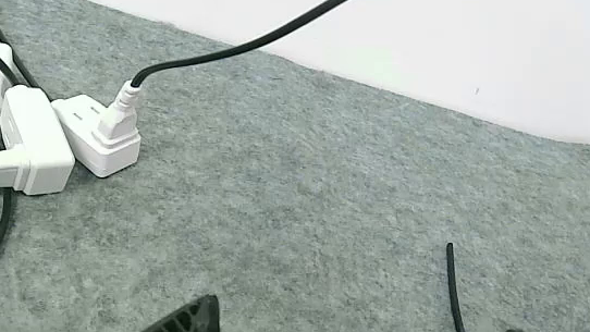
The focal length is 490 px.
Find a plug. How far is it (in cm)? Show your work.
Pixel: (103, 138)
Opposite edges: (95, 100), (113, 172)
Apparent span = √((113 - 95)² + (172 - 100)²) = 74 px
Physical span ≈ 3.9 cm
Distance = focal length × physical span / apparent span = 490 × 3.9 / 74 = 25.8 cm
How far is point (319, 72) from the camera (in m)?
0.399
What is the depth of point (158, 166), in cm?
27.1
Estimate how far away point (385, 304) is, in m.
0.252
